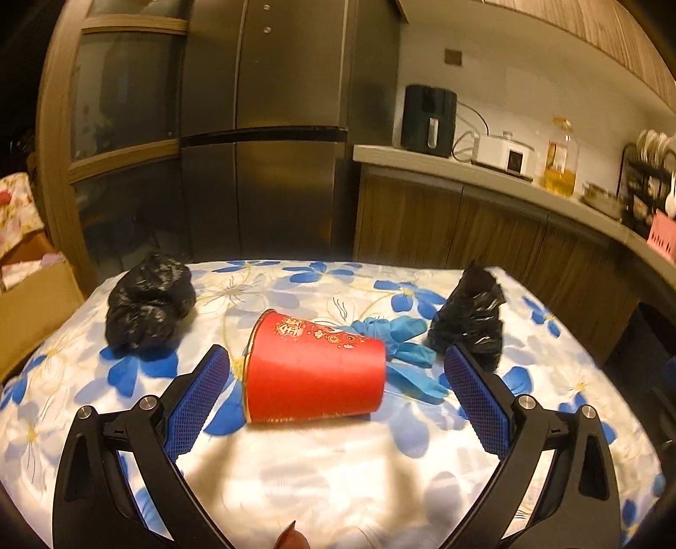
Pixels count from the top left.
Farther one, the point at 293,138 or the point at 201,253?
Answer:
The point at 201,253 is farther.
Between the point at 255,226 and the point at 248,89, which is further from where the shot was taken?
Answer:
I'd go with the point at 255,226.
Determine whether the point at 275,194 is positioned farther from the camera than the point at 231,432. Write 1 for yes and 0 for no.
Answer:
1
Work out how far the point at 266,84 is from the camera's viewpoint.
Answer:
Maybe 60.0 cm.
